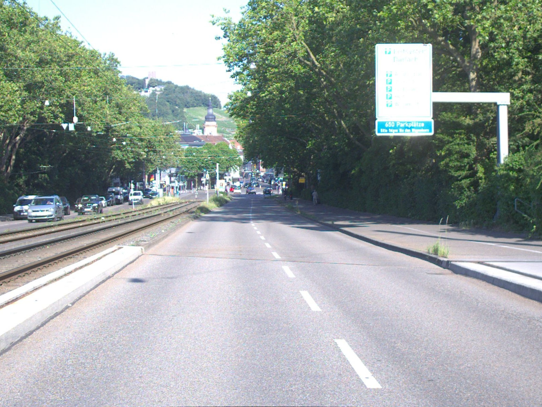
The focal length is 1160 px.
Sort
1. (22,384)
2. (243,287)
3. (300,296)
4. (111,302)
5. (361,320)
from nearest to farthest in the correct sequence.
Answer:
(22,384) → (361,320) → (111,302) → (300,296) → (243,287)

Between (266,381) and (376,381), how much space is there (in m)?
0.90

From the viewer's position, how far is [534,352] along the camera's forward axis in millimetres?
11459

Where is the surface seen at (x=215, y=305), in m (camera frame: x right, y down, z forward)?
(-0.77, 1.41, 16.22)

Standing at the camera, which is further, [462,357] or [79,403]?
[462,357]

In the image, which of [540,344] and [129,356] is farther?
[540,344]

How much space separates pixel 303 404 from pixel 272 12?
5528 cm

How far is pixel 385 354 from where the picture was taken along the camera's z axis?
1130cm

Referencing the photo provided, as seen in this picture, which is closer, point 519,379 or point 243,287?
point 519,379

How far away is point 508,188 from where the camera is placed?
127ft

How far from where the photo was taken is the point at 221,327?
13.5 m

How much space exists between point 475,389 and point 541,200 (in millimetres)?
28880

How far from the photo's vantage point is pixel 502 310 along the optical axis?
15.8m

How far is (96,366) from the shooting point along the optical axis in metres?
10.4

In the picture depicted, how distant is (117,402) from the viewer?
28.1 ft

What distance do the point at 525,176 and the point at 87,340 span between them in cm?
2717

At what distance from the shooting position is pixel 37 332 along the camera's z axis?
12.5m

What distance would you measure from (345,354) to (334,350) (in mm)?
340

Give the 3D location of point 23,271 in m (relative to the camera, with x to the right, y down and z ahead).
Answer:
(-4.75, 1.29, 22.17)

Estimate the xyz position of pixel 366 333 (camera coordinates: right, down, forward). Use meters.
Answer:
(1.05, 1.43, 12.91)

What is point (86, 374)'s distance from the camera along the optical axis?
996 cm

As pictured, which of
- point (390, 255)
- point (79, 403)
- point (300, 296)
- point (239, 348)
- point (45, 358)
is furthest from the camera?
point (390, 255)

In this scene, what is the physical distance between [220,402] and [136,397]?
700 mm
